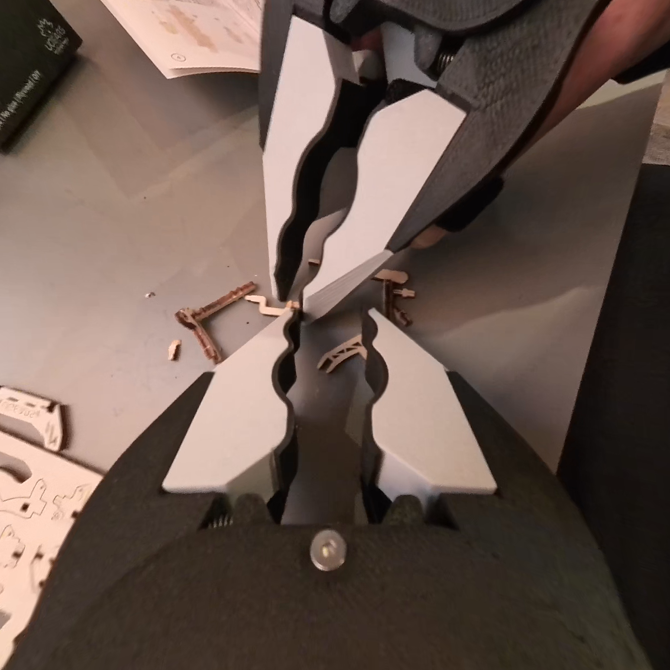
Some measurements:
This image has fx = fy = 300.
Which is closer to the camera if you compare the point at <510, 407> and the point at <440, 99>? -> The point at <440, 99>
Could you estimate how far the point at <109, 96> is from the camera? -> 19.8 centimetres
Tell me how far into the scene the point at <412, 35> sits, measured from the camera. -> 9.2 centimetres
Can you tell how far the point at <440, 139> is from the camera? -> 8.2 centimetres
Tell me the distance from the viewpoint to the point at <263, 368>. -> 9.4 centimetres
